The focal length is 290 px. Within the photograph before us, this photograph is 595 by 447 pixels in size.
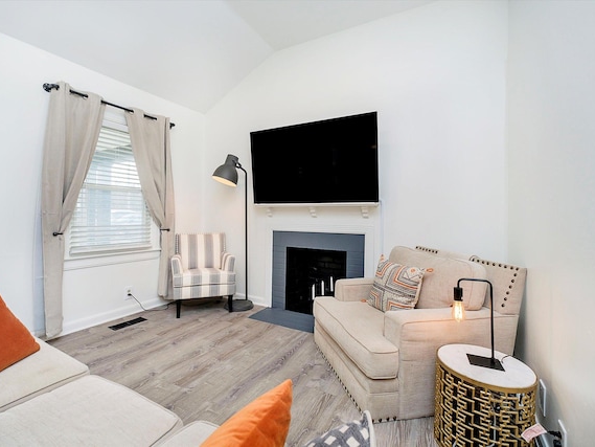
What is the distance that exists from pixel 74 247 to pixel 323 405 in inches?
107

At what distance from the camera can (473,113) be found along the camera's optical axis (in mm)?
2500

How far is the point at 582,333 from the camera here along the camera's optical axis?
1.19 metres

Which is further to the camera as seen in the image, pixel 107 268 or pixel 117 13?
pixel 107 268

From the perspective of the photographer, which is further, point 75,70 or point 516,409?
point 75,70

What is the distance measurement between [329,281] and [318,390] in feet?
4.88

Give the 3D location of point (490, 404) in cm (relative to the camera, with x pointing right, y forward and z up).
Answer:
(82, 124, -77)

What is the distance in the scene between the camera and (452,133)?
8.47 feet

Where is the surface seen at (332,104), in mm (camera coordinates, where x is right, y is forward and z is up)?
(374, 3167, 1311)

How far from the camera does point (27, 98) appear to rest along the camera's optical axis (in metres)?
2.42

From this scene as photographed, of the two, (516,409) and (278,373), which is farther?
(278,373)

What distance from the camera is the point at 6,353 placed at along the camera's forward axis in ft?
4.09

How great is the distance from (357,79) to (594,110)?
224cm

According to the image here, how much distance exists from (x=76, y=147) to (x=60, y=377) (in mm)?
2324

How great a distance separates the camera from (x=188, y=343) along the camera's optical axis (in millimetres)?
2498

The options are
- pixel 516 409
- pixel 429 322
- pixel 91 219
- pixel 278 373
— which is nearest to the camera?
pixel 516 409

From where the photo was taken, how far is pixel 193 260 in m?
3.51

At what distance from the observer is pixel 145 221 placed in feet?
11.2

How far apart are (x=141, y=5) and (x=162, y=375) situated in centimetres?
307

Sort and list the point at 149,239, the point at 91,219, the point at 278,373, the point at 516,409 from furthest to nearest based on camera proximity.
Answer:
the point at 149,239 > the point at 91,219 > the point at 278,373 > the point at 516,409

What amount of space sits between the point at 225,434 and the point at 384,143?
2837 millimetres

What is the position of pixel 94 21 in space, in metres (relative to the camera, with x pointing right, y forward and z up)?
(-1.78, 2.46, 1.76)

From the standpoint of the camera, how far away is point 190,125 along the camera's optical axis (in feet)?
12.8
